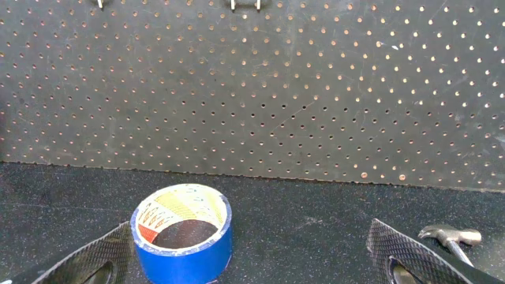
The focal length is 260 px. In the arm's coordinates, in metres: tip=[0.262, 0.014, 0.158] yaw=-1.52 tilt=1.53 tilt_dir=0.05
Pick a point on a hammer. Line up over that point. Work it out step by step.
Hammer: at (450, 236)
Where the gripper would land: below the picture
Gap right in the picture ≈ 0.207 m
Gap up in the picture ≈ 0.116 m
Picture right, in the arm's axes = (cos(yaw), sin(yaw)) = (cos(-1.52), sin(-1.52)) = (0.051, -0.999)
Picture up, in the arm's axes = (-sin(yaw), cos(yaw)) = (0.999, 0.051)
Move = gap right × picture right + gap up × picture up = 0.207 × (0.051, -0.999) + 0.116 × (0.999, 0.051) = (0.126, -0.201) m
New position = tip + move = (0.262, 0.014) + (0.126, -0.201) = (0.388, -0.187) m
Distance to move = √(0.126² + (-0.201)²) = 0.237 m
Already lined up (within 0.02 m)? 0.237 ≥ 0.02, so no
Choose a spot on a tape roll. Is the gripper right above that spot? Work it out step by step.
Tape roll: at (185, 202)
Where the gripper would land: below the picture
Gap right in the picture ≈ -0.072 m
Gap up in the picture ≈ 0.138 m
Picture right, in the arm's axes = (cos(yaw), sin(yaw)) = (cos(-1.52), sin(-1.52)) = (0.051, -0.999)
Picture up, in the arm's axes = (-sin(yaw), cos(yaw)) = (0.999, 0.051)
Move = gap right × picture right + gap up × picture up = -0.072 × (0.051, -0.999) + 0.138 × (0.999, 0.051) = (0.134, 0.079) m
New position = tip + move = (0.262, 0.014) + (0.134, 0.079) = (0.396, 0.093) m
Distance to move = √(0.134² + 0.079²) = 0.156 m
Lined up (within 0.02 m)? 0.156 ≥ 0.02, so no
